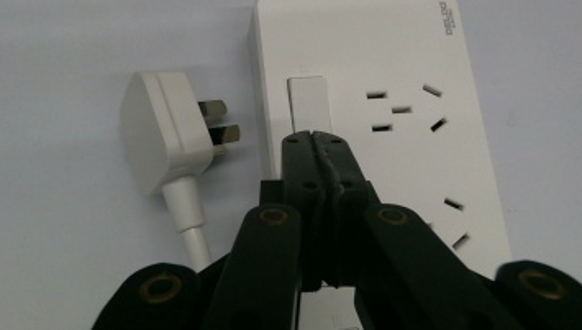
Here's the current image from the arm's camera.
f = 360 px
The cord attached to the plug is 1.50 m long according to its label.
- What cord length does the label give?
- 1.50 m
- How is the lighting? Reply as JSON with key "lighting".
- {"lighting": "dim"}
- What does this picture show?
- A black robotic gripper is held over a white power strip, with a white plug lying beside it on a pale surface.
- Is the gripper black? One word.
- Yes
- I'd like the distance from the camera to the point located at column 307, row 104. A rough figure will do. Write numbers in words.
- Thirteen centimetres.
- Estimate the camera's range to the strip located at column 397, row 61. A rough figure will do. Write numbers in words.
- Fourteen centimetres.
